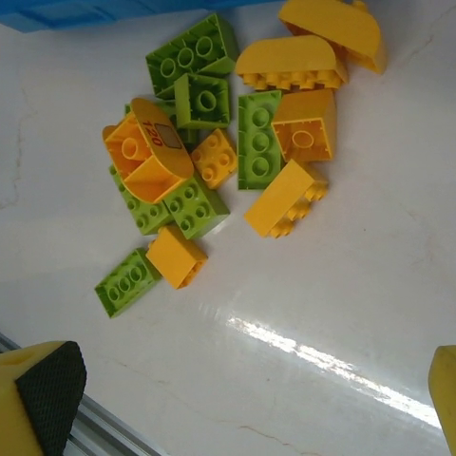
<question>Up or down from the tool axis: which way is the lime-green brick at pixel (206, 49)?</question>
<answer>up</answer>
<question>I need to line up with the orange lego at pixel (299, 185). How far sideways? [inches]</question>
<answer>right: 1.0</answer>
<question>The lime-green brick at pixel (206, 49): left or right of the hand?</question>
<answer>left</answer>
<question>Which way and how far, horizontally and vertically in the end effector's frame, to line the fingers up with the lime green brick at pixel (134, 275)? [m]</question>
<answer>left: 0.098 / down: 0.101</answer>
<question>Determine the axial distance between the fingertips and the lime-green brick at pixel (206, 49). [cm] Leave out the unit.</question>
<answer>21.5</answer>
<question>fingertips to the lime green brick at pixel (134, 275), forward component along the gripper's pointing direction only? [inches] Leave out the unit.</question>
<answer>7.4</answer>
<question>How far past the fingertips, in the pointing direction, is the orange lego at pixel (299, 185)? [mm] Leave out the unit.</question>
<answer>134</answer>
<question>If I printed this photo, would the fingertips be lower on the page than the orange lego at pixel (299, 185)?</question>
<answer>yes</answer>
